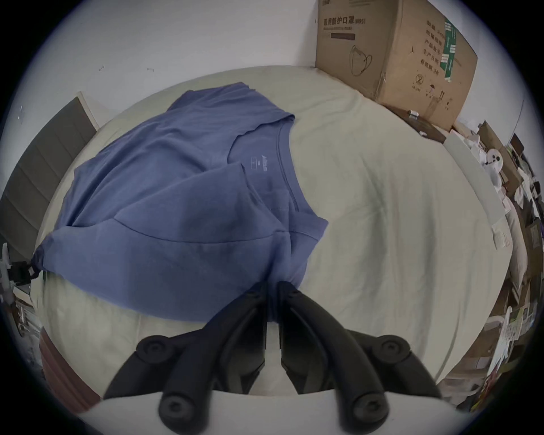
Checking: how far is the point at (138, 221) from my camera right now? ~0.123 m
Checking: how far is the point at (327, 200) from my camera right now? ~0.157 m
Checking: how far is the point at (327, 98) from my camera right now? ~0.308 m
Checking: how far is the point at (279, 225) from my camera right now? ~0.136 m
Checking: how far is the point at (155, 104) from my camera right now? ~0.407 m
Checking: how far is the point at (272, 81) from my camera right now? ~0.386 m
